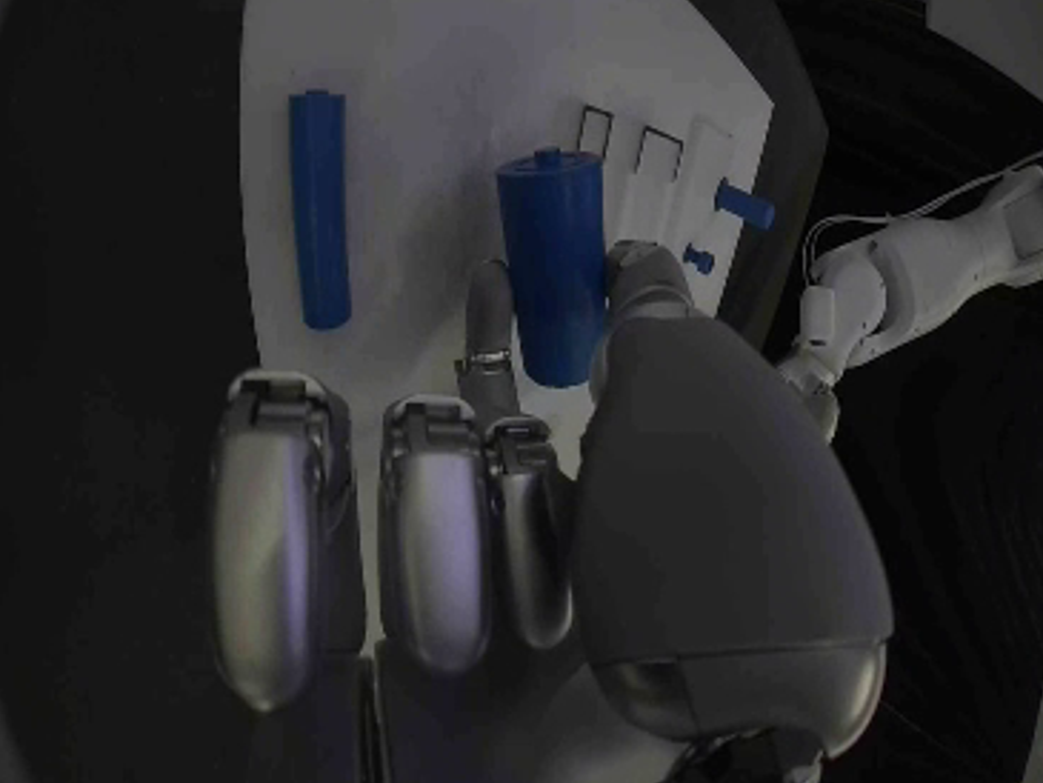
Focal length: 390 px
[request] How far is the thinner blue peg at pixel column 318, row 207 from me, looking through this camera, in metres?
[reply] It's roughly 0.081 metres from the lens.
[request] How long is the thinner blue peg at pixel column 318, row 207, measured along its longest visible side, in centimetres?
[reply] It's 5.0 centimetres long.
